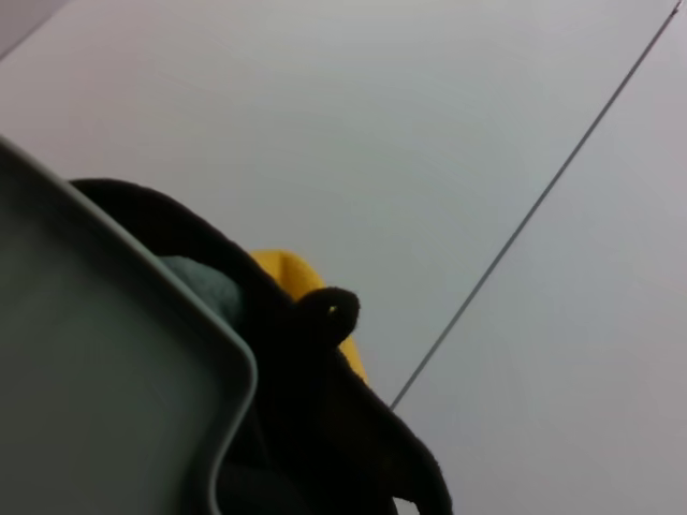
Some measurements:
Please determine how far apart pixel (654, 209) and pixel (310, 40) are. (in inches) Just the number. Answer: 14.0
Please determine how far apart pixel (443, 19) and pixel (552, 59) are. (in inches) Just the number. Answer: 4.2
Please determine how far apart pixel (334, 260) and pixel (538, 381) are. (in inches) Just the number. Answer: 8.6
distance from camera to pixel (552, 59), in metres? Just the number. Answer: 0.559
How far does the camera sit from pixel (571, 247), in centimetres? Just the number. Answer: 57.9
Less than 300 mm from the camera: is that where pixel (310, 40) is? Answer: no
